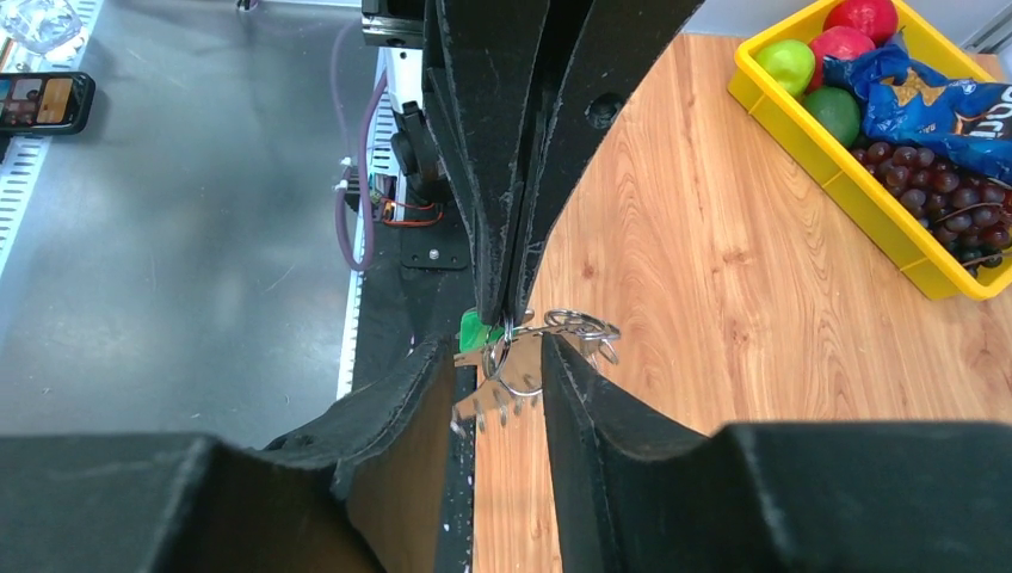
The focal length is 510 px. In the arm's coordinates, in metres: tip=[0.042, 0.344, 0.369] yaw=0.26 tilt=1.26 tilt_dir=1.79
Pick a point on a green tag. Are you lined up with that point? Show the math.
Green tag: pixel (473, 328)
Going straight down, the gripper lands at: (477, 359)
Offset right in the picture ≈ -0.001 m
Offset up in the picture ≈ 0.011 m
Picture right, in the arm's axes = (cos(yaw), sin(yaw)) = (cos(0.26), sin(0.26)) = (0.966, 0.257)
Picture up, in the arm's axes = (-sin(yaw), cos(yaw)) = (-0.257, 0.966)
Move = offset right * picture right + offset up * picture up = -0.001 * (0.966, 0.257) + 0.011 * (-0.257, 0.966) = (-0.004, 0.010) m
Goal = tip + move = (0.042, 0.344) + (-0.004, 0.010) = (0.038, 0.354) m
Length of the move = sqrt((-0.004)^2 + 0.010^2) = 0.011 m
Lined up (within 0.02 m)? 0.011 < 0.02, so yes
